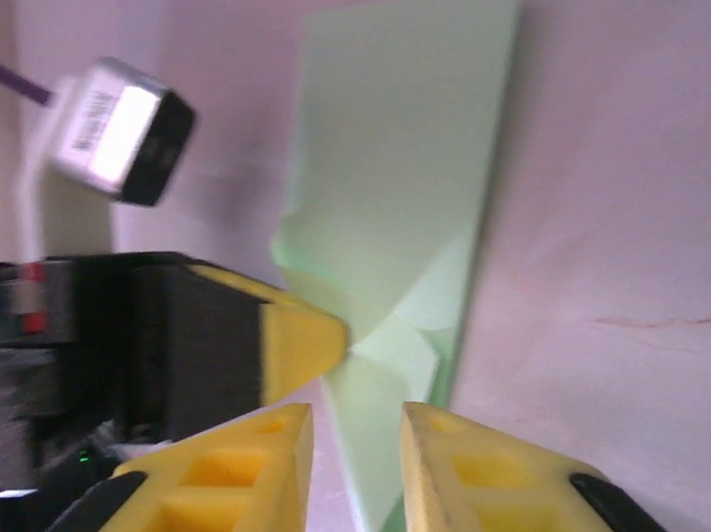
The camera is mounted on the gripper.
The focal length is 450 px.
Seen from the camera, which is farther off, the spot at pixel column 139, row 45 or the spot at pixel column 502, row 462?
the spot at pixel column 139, row 45
Compute the depth of the spot at pixel column 466, row 379 in camera coordinates.
14.3 cm
The spot at pixel column 297, row 212 is how far from the camera?
19.2 cm
Checking: how far is the spot at pixel column 334, row 168 from my camera right now?
17.5 cm
Estimate depth: the spot at pixel column 143, row 157.
15.2 cm
Tell me the distance from the camera to the spot at pixel column 348, row 277.
17.5 cm
If you measured straight from the spot at pixel column 348, row 277 to the spot at pixel column 143, row 157 with a ruler, what would you get?
8.5 cm
